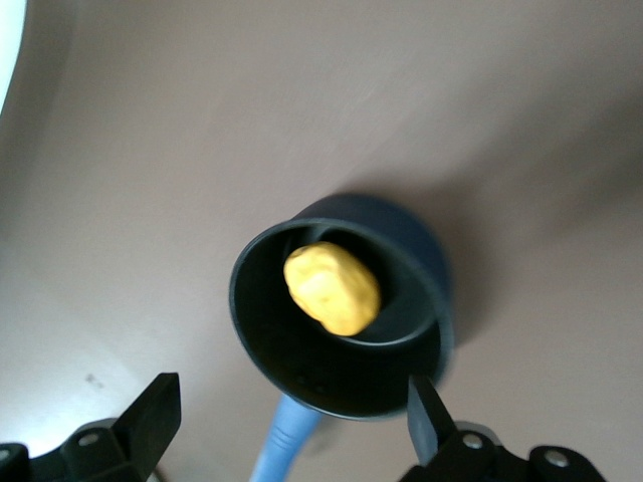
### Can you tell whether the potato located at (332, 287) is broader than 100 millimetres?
No.

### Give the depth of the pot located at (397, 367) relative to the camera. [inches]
The pot located at (397, 367) sits about 13.2 inches away.

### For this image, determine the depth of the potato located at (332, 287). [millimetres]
307 millimetres.

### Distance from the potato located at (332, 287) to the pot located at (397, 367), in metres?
approx 0.097 metres

